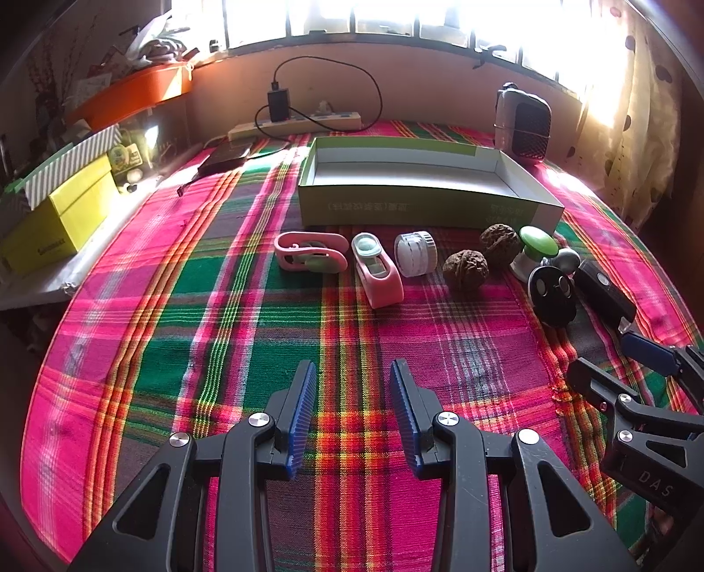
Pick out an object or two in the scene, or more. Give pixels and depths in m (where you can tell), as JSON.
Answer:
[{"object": "black flashlight", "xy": [605, 298]}, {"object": "white round jar", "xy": [414, 254], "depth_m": 0.155}, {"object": "pink-and-white gadget", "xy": [377, 270], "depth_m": 0.146}, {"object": "empty green-and-white shallow box", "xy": [422, 206], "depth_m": 0.196}, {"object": "green-capped massager", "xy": [538, 246], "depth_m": 0.152}, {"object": "orange tray", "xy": [132, 95]}]

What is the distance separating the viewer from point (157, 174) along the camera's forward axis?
368mm

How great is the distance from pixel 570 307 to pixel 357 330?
0.472 feet

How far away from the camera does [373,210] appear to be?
0.199 m

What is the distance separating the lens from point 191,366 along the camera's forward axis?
0.128 meters

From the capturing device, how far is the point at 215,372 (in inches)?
5.00

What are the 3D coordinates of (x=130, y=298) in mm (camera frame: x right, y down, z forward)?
(-177, -1, 163)

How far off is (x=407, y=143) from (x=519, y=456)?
32.5 cm

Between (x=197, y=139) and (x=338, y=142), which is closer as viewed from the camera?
(x=338, y=142)

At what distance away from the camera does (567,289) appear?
0.133 metres

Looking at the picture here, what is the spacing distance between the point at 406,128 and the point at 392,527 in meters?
0.588

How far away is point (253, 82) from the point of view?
0.426 metres

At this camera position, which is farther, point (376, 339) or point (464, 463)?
point (376, 339)

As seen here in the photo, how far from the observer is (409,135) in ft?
1.395

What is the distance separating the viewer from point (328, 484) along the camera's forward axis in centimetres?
9.3

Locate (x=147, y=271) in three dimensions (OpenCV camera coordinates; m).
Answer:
(-0.175, -0.024, 0.183)

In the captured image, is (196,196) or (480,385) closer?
(480,385)

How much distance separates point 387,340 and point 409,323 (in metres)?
0.018
